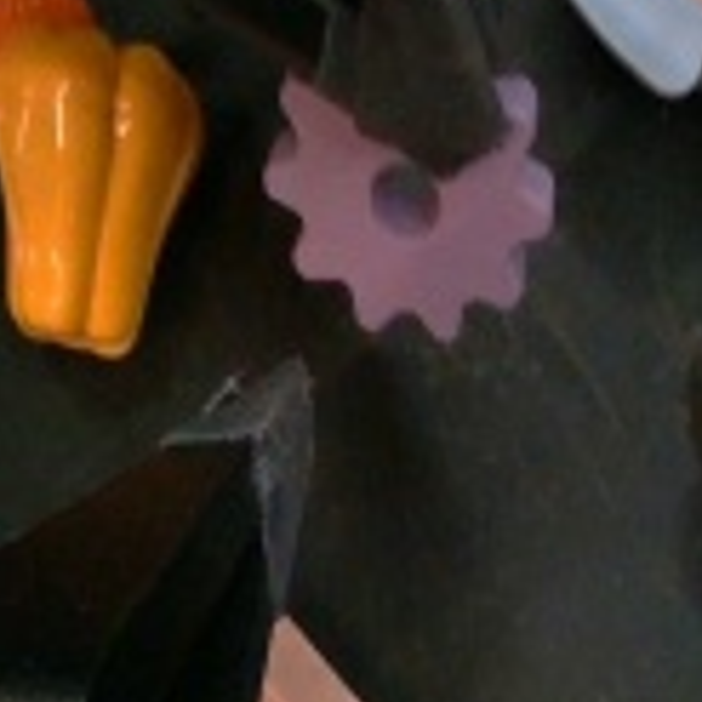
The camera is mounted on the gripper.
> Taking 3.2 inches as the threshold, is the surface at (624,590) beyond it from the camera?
Yes.
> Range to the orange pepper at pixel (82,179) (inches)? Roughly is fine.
I'd estimate 7 inches.
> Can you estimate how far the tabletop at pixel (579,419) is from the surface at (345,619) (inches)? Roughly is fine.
It's about 2 inches.
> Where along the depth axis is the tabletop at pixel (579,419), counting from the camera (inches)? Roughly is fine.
Approximately 7 inches.
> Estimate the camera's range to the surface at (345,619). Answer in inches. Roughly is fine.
Looks like 7 inches.
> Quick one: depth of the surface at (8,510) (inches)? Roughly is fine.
That's 8 inches.
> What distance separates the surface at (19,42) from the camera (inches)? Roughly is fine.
It's about 7 inches away.
